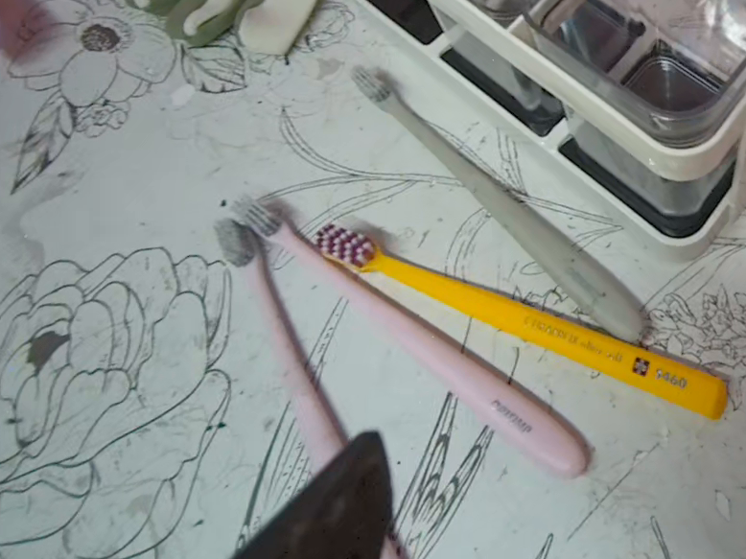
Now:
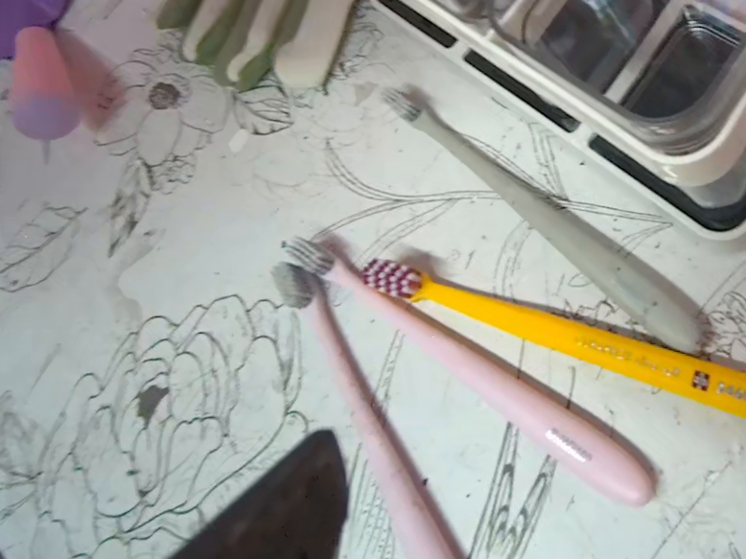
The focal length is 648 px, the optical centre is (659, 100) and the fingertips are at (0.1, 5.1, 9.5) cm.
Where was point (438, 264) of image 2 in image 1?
[390, 239]
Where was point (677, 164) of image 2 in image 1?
[675, 156]
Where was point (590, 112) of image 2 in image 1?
[595, 101]
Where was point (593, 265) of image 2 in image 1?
[547, 255]
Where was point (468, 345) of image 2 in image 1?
[413, 318]
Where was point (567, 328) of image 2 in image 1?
[517, 310]
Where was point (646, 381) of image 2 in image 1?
[588, 364]
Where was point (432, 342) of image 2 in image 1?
[377, 312]
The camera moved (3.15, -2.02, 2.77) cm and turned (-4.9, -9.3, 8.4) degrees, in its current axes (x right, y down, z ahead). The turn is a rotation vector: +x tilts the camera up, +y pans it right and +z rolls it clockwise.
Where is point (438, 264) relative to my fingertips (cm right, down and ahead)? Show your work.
Same point in image 1: (390, 239)
Lens distortion: small
Without the rotation = (390, 239) rotated by (4.9, 9.3, -8.4) degrees = (527, 205)
Shift in x = 527 - 438 = 89 px
Pixels from centre = 527 - 659 = -132 px
Depth = (focal length · move right - pixels from centre · move ahead) / shift = (648 · 3.15 - (-132) · 2.77) / 89 = (2041.2 - (-365.64)) / 89 = 2406.84 / 89 = 27.0 cm
Right of the camera ≈ -9.3 cm
Down from the camera ≈ 6.4 cm
From the fingertips = (right, down, depth) - fingertips = (-9.3, 6.4, 27.0) - (0.1, 5.1, 9.5) = (-9.4, 1.3, 17.5) cm
Between the fingers? no
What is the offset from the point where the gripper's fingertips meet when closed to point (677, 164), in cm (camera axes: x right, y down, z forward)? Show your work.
Same point in image 1: (675, 156)
Lens distortion: small
Without the rotation = (675, 156) rotated by (4.9, 9.3, -8.4) degrees = (785, 90)
Shift in x = 785 - 677 = 108 px
Pixels from centre = 785 - 659 = 126 px
Depth = (focal length · move right - pixels from centre · move ahead) / shift = (648 · 3.15 - 126 · 2.77) / 108 = (2041.2 - 349.02) / 108 = 1692.18 / 108 = 15.7 cm
Right of the camera = (x - centre x) · depth / focal length = (677 - 659) · 15.7 / 648 = 0.4 cm
Down from the camera = (y - centre y) · depth / focal length = (164 - 100) · 15.7 / 648 = 1.6 cm
From the fingertips = (right, down, depth) - fingertips = (0.4, 1.6, 15.7) - (0.1, 5.1, 9.5) = (0.3, -3.5, 6.2) cm
Between the fingers? no
